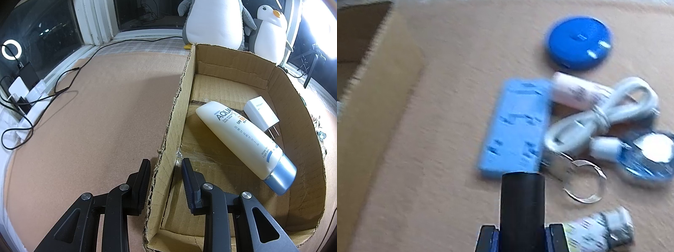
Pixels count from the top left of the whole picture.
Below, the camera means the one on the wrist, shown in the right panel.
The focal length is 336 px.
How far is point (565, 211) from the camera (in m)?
0.198
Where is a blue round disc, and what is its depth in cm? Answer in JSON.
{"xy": [579, 44], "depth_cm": 23.8}
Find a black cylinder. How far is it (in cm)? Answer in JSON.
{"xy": [522, 239], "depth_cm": 11.5}
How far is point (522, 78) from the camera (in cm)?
25.0
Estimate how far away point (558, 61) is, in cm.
24.3
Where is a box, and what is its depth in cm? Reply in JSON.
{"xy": [373, 120], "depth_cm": 21.8}
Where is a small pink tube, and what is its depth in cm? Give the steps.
Position in the image: (577, 93)
Edges: (552, 86), (603, 101)
Size in pixels = sqrt((603 - 552)^2 + (101 - 86)^2) = 53 px
True size ≈ 3.5 cm
Depth = focal length * true size / size in pixels = 336 * 3.5 / 53 = 22.2 cm
